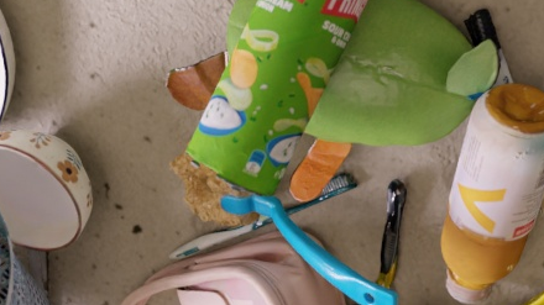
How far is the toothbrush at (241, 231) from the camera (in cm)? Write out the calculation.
Edge pixels: (171, 259), (354, 177)
Real span across the line of sight ≈ 17.0 cm
Apparent span = √((354 - 171)² + (259 - 177)²) = 201 px
Focal length ≈ 1130 px
Distance = focal length × real span / apparent span = 1130 × 17.0 / 201 = 95.6 cm
